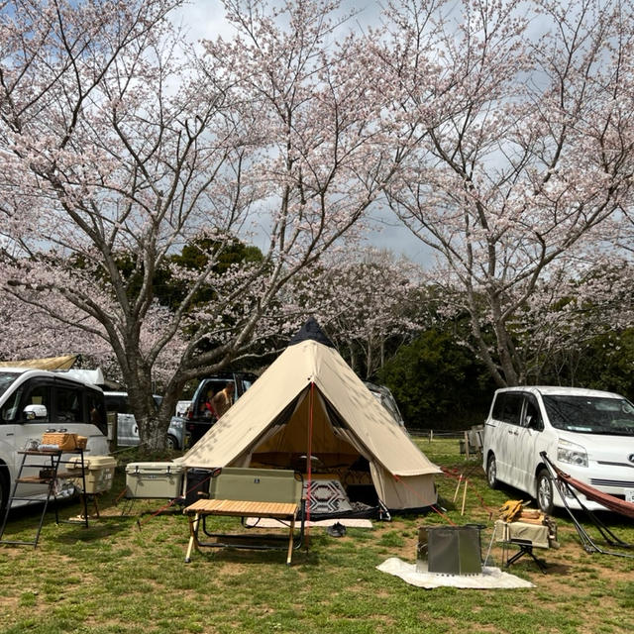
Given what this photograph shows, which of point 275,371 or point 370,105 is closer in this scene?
point 275,371

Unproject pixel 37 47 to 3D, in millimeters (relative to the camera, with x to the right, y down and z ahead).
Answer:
(-4380, -4225, 10148)

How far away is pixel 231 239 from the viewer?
1419 cm

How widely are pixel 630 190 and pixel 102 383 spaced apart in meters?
10.1

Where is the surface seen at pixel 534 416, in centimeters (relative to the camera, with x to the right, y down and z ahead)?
(292, 134, 870)

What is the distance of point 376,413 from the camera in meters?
8.34

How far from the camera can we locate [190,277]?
16.6m

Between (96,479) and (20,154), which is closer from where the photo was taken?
(96,479)

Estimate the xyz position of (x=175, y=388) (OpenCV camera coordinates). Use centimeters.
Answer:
(-257, 131, 1179)

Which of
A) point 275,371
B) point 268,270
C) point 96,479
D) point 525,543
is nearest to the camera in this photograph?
point 525,543

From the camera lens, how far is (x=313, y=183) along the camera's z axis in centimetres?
1138

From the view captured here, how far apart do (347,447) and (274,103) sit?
18.8 ft

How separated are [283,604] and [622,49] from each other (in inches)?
416

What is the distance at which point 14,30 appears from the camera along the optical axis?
994 cm

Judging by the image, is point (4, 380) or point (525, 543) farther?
point (4, 380)

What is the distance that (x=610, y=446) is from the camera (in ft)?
24.3

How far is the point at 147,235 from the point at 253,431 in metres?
6.04

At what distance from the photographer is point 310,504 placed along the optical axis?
7395mm

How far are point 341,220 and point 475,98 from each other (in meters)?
3.32

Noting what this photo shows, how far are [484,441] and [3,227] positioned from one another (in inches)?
350

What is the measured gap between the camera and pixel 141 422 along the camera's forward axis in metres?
11.6

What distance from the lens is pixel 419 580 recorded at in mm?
5086

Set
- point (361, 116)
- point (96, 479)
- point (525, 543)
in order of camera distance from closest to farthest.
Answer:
point (525, 543), point (96, 479), point (361, 116)
